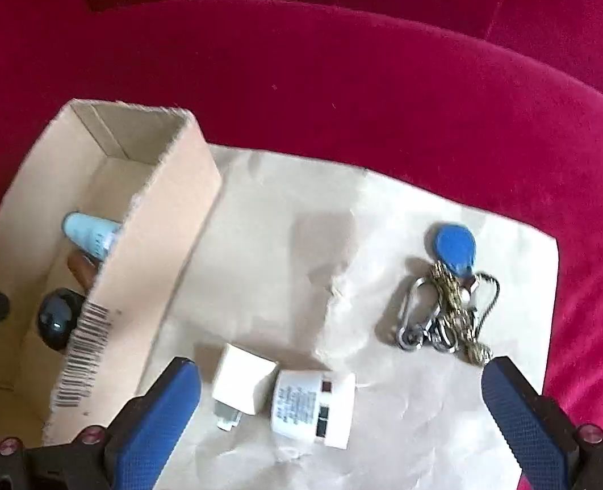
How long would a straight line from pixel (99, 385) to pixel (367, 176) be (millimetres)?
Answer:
~195 mm
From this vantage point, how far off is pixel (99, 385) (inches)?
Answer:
~5.7 in
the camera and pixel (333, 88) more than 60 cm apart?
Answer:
nope
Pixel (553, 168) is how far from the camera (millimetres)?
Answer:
~215 mm
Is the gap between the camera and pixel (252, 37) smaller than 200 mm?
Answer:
nope
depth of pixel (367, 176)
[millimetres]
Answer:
~214 mm
